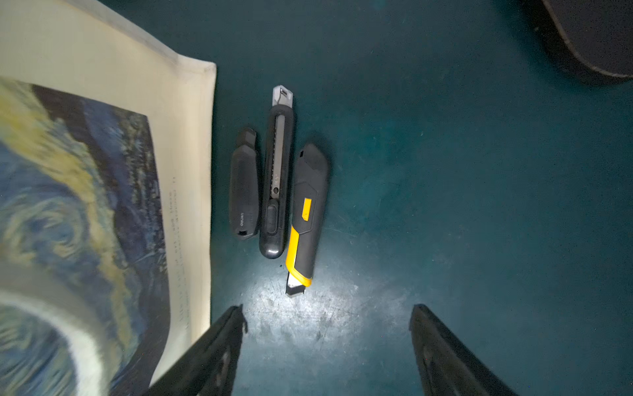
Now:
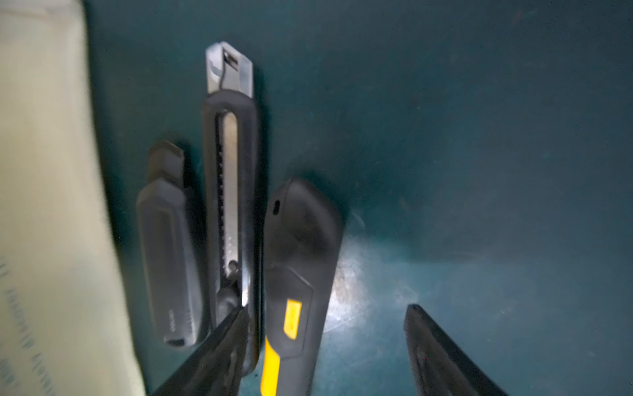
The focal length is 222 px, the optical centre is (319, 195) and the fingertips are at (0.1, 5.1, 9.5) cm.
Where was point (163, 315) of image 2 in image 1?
[237, 216]
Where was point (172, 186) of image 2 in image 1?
[250, 148]
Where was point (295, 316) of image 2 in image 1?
[308, 207]
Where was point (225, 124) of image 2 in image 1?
[278, 119]
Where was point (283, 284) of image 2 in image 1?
[303, 191]
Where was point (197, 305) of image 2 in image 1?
[256, 213]
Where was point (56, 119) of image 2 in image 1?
[196, 117]
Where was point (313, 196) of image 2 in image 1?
[318, 149]
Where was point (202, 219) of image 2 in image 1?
[261, 167]
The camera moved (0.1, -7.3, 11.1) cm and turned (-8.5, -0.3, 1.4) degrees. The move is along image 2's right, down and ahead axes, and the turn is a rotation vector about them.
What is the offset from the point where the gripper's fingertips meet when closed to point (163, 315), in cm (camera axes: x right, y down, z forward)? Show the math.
In image 1: (237, 216)
Lens distortion: small
Without the rotation = (237, 216) rotated by (8.5, 0.3, -1.4) degrees = (239, 185)
Shift in y = 185 - 315 = -130 px
Pixels from centre = 185 - 195 = -10 px
Depth = (focal length · move down - pixels from centre · move ahead) / shift = (222 · (-7.3) - (-10) · 11.1) / (-130) = (-1620.6 - (-111)) / (-130) = -1509.6 / (-130) = 11.6 cm
Right of the camera ≈ -8.2 cm
Down from the camera ≈ 5.9 cm
From the fingertips = (right, down, depth) - fingertips = (-8.2, 5.9, 11.6) - (0.1, 5.1, 9.5) = (-8.3, 0.8, 2.1) cm
Would the fingertips close on that exact spot? no
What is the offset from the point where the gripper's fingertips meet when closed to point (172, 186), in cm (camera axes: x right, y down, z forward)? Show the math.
In image 1: (250, 148)
Lens distortion: small
Without the rotation = (250, 148) rotated by (8.5, 0.3, -1.4) degrees = (247, 114)
Shift in x = 247 - 172 = 75 px
Pixels from centre = 247 - 319 = -72 px
Depth = (focal length · move right - pixels from centre · move ahead) / shift = (222 · 0.1 - (-72) · 11.1) / 75 = (22.2 - (-799.2)) / 75 = 821.4 / 75 = 11.0 cm
Right of the camera = (x - centre x) · depth / focal length = (172 - 319) · 11.0 / 222 = -7.3 cm
Down from the camera = (y - centre y) · depth / focal length = (186 - 195) · 11.0 / 222 = -0.4 cm
From the fingertips = (right, down, depth) - fingertips = (-7.3, -0.4, 11.0) - (0.1, 5.1, 9.5) = (-7.4, -5.5, 1.5) cm
Would the fingertips close on that exact spot? no
